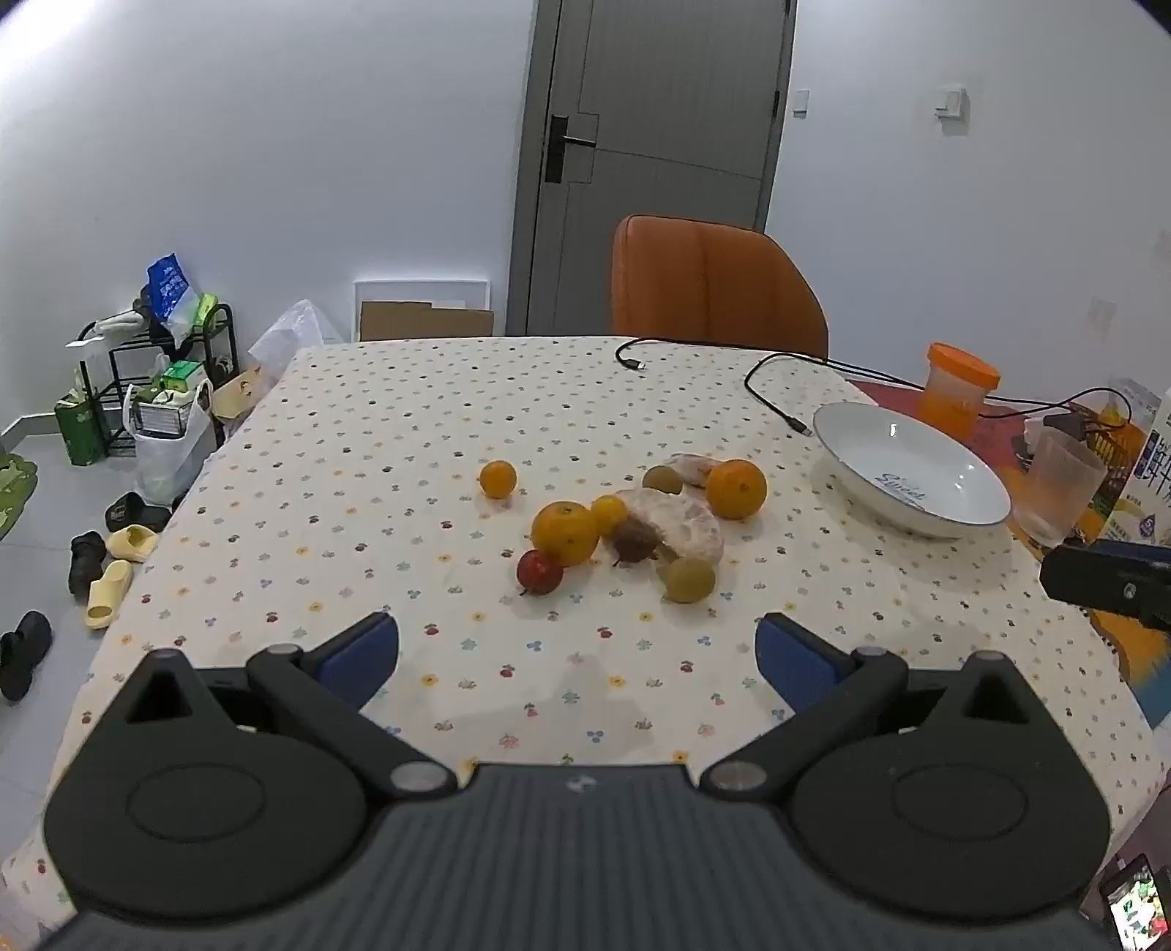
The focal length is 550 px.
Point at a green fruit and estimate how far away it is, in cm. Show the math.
Location: (688, 579)
Edges: (662, 580), (716, 580)
Apparent size = 716 - 662 = 54 px
Actual size ~ 3.1 cm
Depth = focal length * actual size / apparent size = 550 * 3.1 / 54 = 31.6 cm
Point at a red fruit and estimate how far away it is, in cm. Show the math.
Location: (539, 571)
Edges: (518, 562), (556, 587)
Apparent size = sqrt((556 - 518)**2 + (587 - 562)**2) = 45 px
Actual size ~ 2.5 cm
Depth = focal length * actual size / apparent size = 550 * 2.5 / 45 = 30.6 cm
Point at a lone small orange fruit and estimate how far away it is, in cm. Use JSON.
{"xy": [498, 480], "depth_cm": 35.9}
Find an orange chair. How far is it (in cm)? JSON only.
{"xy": [713, 286], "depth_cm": 85.8}
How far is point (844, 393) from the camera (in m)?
0.63
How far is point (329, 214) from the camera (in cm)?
147.6
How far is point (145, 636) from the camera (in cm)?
21.8
